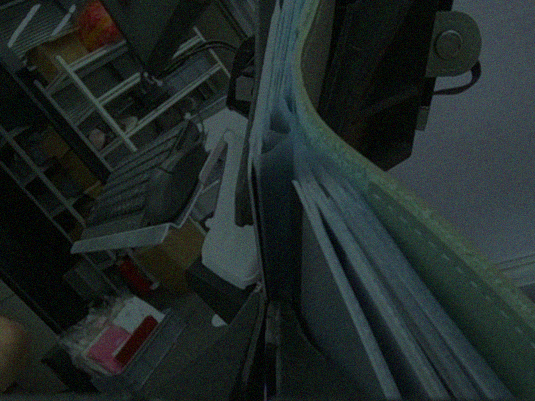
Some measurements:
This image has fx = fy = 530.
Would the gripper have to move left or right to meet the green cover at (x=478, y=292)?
right
